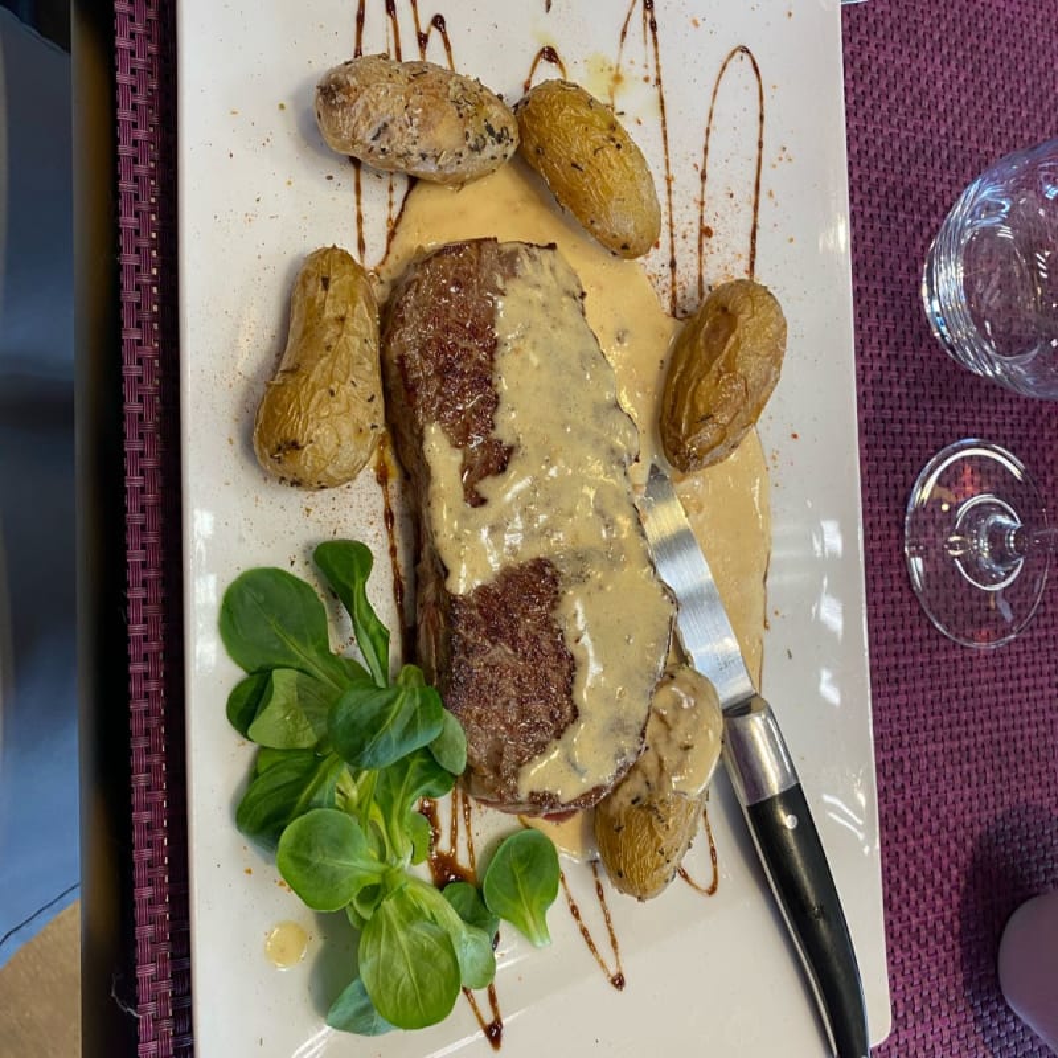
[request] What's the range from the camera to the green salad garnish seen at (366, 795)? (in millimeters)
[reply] around 437 mm
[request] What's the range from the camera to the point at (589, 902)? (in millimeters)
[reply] around 478 mm
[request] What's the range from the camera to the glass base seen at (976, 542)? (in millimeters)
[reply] around 553 mm
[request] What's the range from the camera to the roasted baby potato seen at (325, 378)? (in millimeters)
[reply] around 427 mm
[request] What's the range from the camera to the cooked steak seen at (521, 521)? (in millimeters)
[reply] around 450 mm
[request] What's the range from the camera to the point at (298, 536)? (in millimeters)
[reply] around 448 mm
